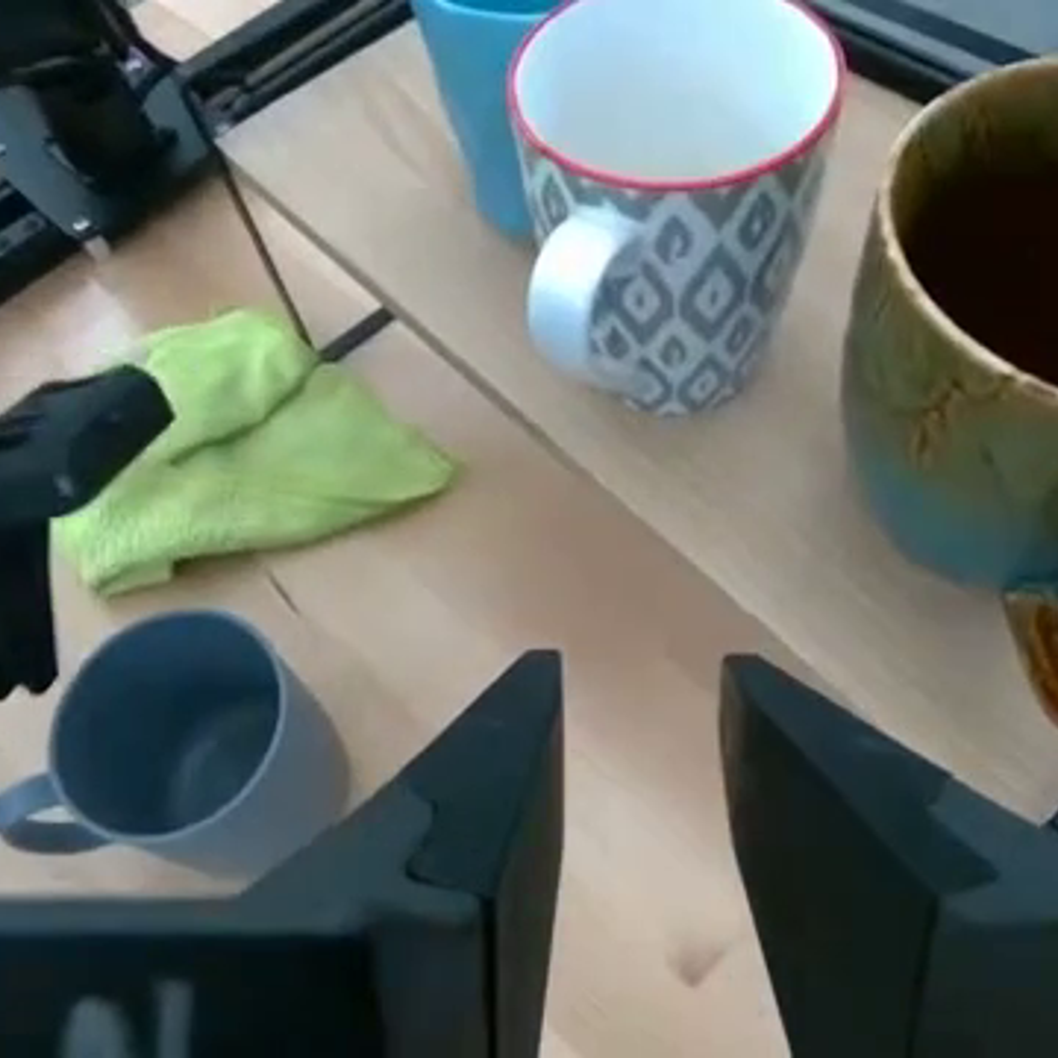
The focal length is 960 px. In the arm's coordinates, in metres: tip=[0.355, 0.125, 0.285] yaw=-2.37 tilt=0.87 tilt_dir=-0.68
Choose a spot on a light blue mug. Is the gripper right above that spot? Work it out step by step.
Light blue mug: at (483, 127)
Going straight down, the gripper lands at: (703, 942)
Gap right in the picture ≈ -0.053 m
Gap up in the picture ≈ 0.230 m
Picture right, in the arm's axes = (cos(yaw), sin(yaw)) = (cos(-2.37), sin(-2.37)) = (-0.717, -0.697)
Picture up, in the arm's axes = (-sin(yaw), cos(yaw)) = (0.697, -0.717)
Move = gap right · picture right + gap up · picture up = -0.053 · (-0.717, -0.697) + 0.230 · (0.697, -0.717) = (0.198, -0.128) m
New position = tip + move = (0.355, 0.125) + (0.198, -0.128) = (0.553, -0.003) m
Distance to move = √(0.198² + (-0.128)²) = 0.236 m
Lined up (within 0.02 m)? 0.236 ≥ 0.02, so no
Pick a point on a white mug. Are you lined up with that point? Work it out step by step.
White mug: at (677, 92)
Going straight down, the gripper lands at: (703, 942)
Gap right in the picture ≈ 0.009 m (measured parallel to the ground, though from here the point appears left of the landing spot)
Gap up in the picture ≈ 0.168 m
Picture right, in the arm's axes = (cos(yaw), sin(yaw)) = (cos(-2.37), sin(-2.37)) = (-0.717, -0.697)
Picture up, in the arm's axes = (-sin(yaw), cos(yaw)) = (0.697, -0.717)
Move = gap right · picture right + gap up · picture up = 0.009 · (-0.717, -0.697) + 0.168 · (0.697, -0.717) = (0.111, -0.127) m
New position = tip + move = (0.355, 0.125) + (0.111, -0.127) = (0.466, -0.002) m
Distance to move = √(0.111² + (-0.127)²) = 0.169 m
Lined up (within 0.02 m)? 0.169 ≥ 0.02, so no
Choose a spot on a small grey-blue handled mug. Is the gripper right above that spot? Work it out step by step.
Small grey-blue handled mug: at (195, 774)
Going straight down, the gripper lands at: (703, 942)
Gap right in the picture ≈ -0.215 m
Gap up in the picture ≈ 0.070 m
Picture right, in the arm's axes = (cos(yaw), sin(yaw)) = (cos(-2.37), sin(-2.37)) = (-0.717, -0.697)
Picture up, in the arm's axes = (-sin(yaw), cos(yaw)) = (0.697, -0.717)
Move = gap right · picture right + gap up · picture up = -0.215 · (-0.717, -0.697) + 0.070 · (0.697, -0.717) = (0.203, 0.100) m
New position = tip + move = (0.355, 0.125) + (0.203, 0.100) = (0.558, 0.225) m
Distance to move = √(0.203² + 0.100²) = 0.226 m
Lined up (within 0.02 m)? 0.226 ≥ 0.02, so no
